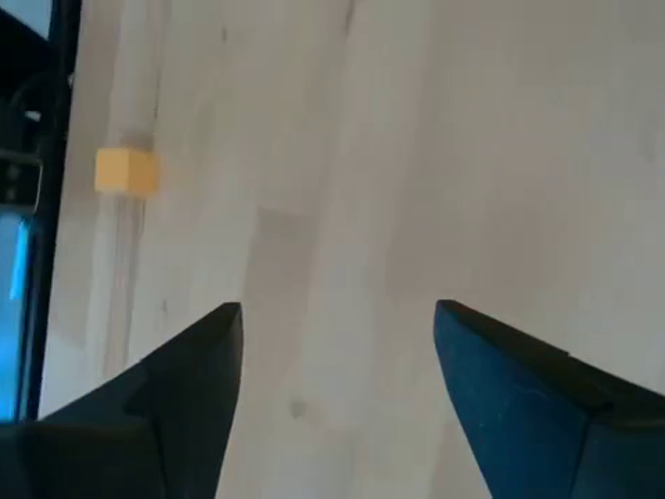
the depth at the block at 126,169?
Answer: 305 millimeters
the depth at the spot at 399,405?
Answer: 276 millimeters
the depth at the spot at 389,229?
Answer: 273 millimeters
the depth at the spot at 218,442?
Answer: 84 millimeters
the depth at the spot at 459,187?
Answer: 258 millimeters
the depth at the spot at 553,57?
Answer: 239 millimeters
